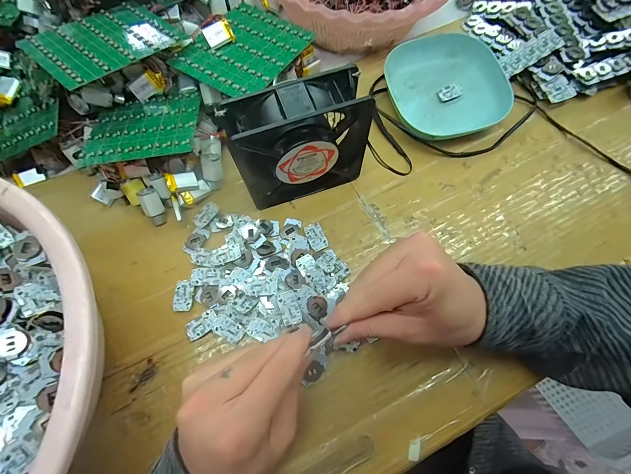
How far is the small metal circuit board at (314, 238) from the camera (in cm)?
31.2
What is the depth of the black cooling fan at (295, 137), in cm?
27.8
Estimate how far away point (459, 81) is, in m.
0.346
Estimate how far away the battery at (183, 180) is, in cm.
30.9
